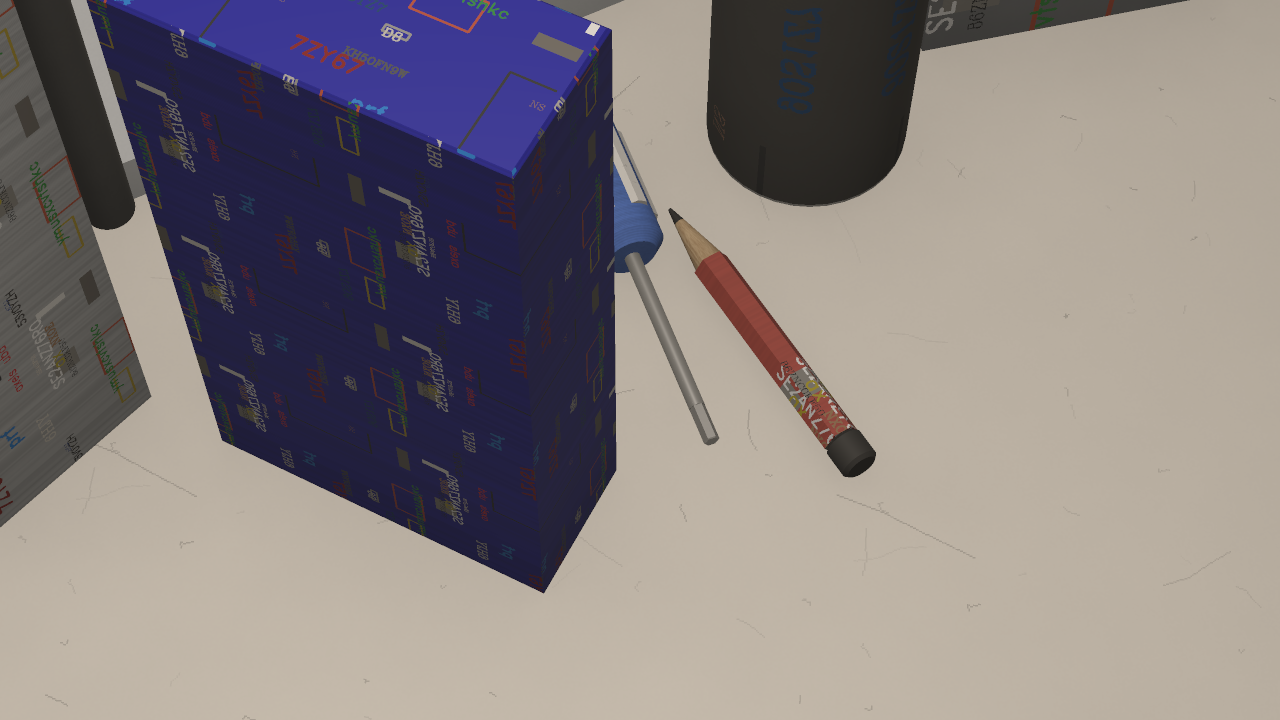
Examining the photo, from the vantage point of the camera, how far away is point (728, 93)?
1.964 ft

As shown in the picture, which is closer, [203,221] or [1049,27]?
[203,221]

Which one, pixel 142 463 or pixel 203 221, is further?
pixel 142 463

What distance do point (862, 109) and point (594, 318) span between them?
4.56 inches

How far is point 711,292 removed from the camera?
60.6 centimetres

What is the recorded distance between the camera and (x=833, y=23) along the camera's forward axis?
0.555 m

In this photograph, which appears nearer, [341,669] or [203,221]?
[203,221]

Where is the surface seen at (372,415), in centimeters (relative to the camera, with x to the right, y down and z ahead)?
(-6.0, 1.2, 53.2)

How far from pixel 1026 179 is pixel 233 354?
21.9cm

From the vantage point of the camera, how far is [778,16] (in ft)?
1.830

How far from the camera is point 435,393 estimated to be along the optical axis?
507 mm

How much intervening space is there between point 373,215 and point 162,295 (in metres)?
0.172

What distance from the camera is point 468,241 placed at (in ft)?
1.463

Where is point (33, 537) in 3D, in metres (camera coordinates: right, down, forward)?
(-0.147, 0.043, 0.576)

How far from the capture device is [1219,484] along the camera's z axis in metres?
0.585

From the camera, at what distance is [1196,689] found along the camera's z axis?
557mm

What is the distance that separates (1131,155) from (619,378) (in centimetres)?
15.3

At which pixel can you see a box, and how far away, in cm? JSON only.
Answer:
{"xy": [392, 248], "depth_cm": 46.3}
